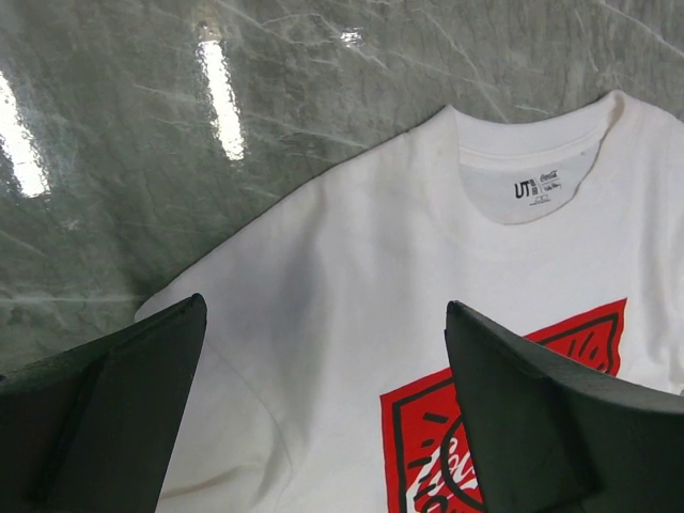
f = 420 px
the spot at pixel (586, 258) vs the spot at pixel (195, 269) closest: The spot at pixel (195, 269)
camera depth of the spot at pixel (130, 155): 18.1 centimeters
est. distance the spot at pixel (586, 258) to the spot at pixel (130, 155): 32.9 centimeters
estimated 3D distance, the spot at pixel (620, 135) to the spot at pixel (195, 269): 31.1 centimeters
